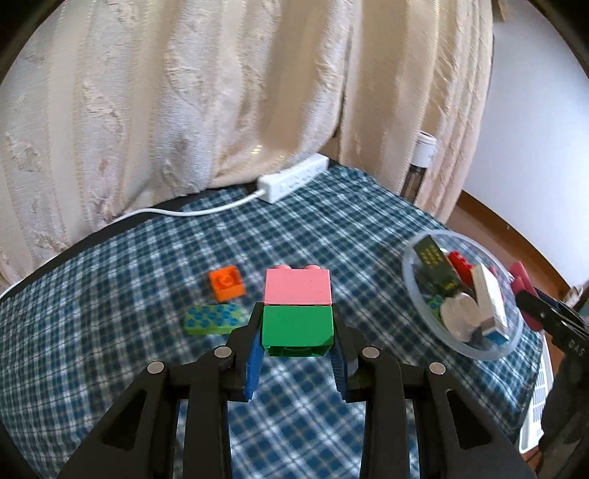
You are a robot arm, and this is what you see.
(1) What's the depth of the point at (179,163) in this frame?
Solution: 307mm
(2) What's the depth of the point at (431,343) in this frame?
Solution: 213mm
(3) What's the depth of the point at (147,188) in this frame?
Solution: 335mm
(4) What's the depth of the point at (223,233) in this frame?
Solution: 332mm
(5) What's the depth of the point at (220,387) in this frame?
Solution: 63mm
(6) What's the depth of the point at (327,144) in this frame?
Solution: 556mm
